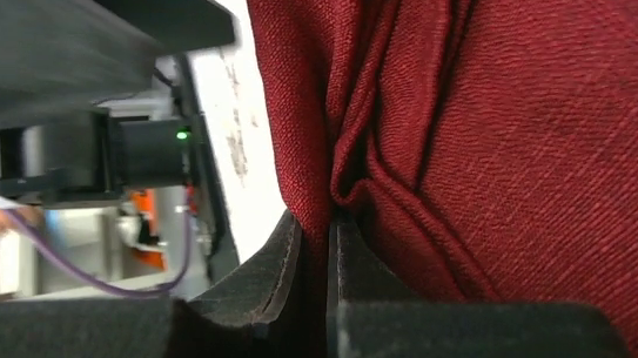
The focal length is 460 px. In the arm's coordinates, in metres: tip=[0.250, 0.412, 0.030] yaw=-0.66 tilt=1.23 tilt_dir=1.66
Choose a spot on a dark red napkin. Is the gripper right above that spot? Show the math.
Dark red napkin: at (484, 45)
Spot straight below the gripper: (352, 213)
Gap right in the picture ≈ 0.061 m
Gap up in the picture ≈ 0.049 m
Picture right, in the arm's axes = (cos(yaw), sin(yaw)) = (cos(-0.66), sin(-0.66)) = (0.790, -0.613)
Picture up, in the arm's axes = (-sin(yaw), cos(yaw)) = (0.613, 0.790)
Move = gap right × picture right + gap up × picture up = 0.061 × (0.790, -0.613) + 0.049 × (0.613, 0.790) = (0.078, 0.001) m
Target = tip + move = (0.250, 0.412) + (0.078, 0.001) = (0.328, 0.413) m
Length of the move = √(0.078² + 0.001²) = 0.078 m
Lined up (within 0.02 m)? 0.078 ≥ 0.02, so no
